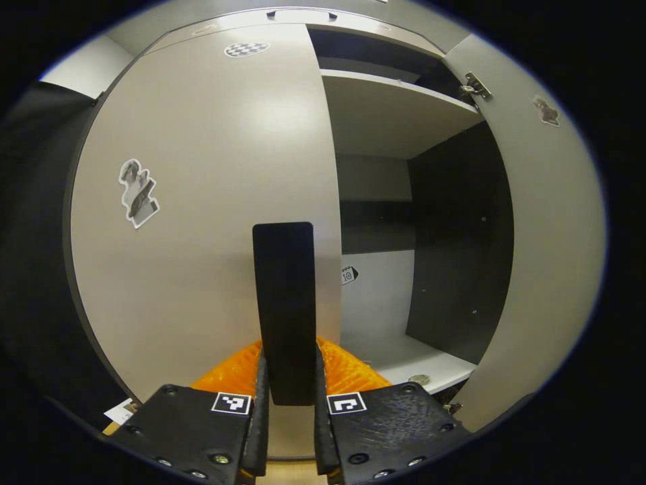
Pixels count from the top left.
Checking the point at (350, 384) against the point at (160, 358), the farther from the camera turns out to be the point at (160, 358).
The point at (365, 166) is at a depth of 15.8 inches.
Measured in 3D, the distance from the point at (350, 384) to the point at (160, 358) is 6.8 inches.
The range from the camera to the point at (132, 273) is 4.7 inches.
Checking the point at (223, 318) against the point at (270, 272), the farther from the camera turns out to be the point at (223, 318).
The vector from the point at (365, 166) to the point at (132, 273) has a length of 16.4 inches.
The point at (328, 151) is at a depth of 5.7 inches.
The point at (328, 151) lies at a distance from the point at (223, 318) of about 6.3 inches.
